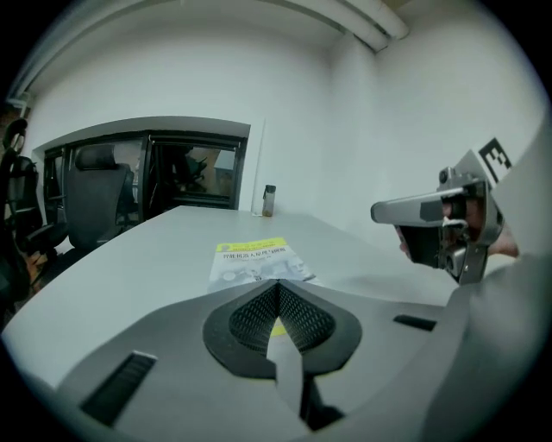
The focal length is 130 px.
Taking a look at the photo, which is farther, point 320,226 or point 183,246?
point 320,226

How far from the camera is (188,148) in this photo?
97.4 centimetres

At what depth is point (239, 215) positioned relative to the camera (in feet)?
2.433

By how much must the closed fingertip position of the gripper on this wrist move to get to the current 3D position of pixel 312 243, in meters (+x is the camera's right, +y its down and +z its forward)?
(0.127, 0.039, 0.358)

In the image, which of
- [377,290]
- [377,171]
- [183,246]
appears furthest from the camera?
[377,171]

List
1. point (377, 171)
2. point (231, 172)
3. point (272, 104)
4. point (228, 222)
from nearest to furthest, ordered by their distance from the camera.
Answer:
point (228, 222), point (377, 171), point (272, 104), point (231, 172)

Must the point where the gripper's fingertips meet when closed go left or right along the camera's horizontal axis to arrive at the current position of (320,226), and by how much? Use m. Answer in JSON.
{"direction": "right", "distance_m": 0.252}

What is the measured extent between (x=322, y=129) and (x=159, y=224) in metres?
1.227

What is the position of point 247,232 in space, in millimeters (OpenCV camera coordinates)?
(-107, 52, 489)

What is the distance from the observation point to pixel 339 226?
78.7cm

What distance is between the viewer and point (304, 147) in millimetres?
915

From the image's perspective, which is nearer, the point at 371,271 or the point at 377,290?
the point at 377,290

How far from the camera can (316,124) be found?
89.1 centimetres

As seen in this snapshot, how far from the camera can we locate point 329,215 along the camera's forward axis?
34.27 inches

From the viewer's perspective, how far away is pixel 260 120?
78.1cm

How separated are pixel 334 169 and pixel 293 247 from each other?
0.708m

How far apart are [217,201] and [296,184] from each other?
76.2 centimetres

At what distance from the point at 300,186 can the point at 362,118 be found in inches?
25.03

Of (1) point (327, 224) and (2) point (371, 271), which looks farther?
(1) point (327, 224)

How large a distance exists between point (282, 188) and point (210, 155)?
0.742m

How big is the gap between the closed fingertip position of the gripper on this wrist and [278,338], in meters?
0.101

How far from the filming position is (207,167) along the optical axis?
1.069m

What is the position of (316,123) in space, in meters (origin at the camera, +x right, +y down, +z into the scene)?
(0.331, -0.778, 0.889)

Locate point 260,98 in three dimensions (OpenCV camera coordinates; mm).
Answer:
(-110, -874, 743)

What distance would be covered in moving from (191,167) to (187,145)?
20.7 centimetres

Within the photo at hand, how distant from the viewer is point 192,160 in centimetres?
101.8

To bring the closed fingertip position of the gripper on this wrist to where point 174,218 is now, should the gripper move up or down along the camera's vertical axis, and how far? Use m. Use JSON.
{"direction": "up", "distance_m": 0.054}
